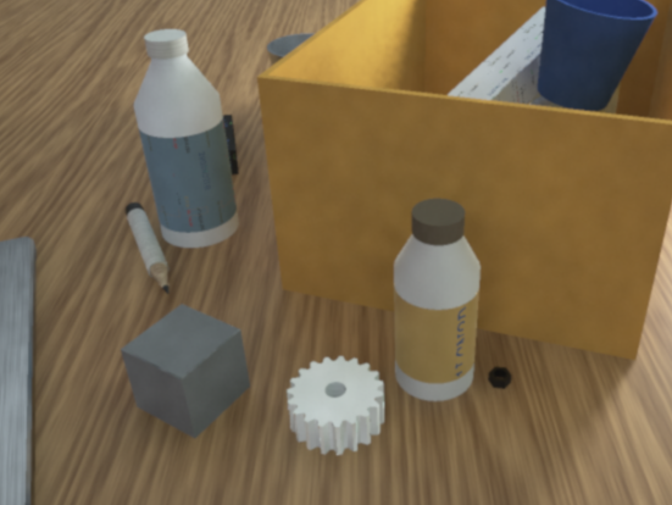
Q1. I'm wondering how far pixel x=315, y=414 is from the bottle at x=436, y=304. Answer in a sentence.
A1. A straight line from the bottle at x=436, y=304 to pixel x=315, y=414 would be 9.4 centimetres long.

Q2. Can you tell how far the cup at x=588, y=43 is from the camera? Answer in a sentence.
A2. Along the camera's viewing axis, the cup at x=588, y=43 is 54.3 centimetres out.

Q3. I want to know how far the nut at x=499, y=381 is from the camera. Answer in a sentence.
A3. Looking through the camera, the nut at x=499, y=381 is about 44.8 centimetres away.

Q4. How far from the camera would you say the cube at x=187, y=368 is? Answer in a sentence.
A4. The cube at x=187, y=368 appears at a camera distance of 41.4 centimetres.

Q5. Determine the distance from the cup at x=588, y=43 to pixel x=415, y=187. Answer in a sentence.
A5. The cup at x=588, y=43 and pixel x=415, y=187 sit about 21.1 centimetres from each other.

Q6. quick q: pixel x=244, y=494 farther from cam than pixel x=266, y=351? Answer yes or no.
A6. no

